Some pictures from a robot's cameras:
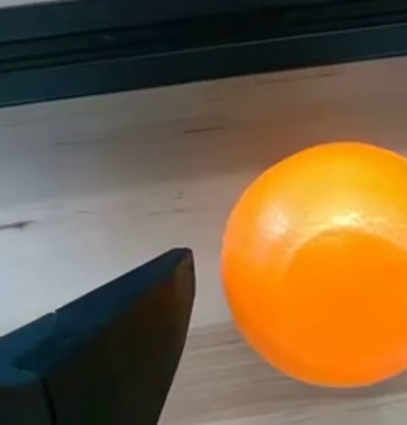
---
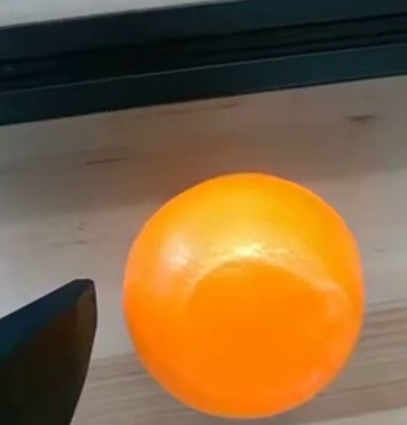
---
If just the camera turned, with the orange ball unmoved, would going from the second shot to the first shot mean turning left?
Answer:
yes
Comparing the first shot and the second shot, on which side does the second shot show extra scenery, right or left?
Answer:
right
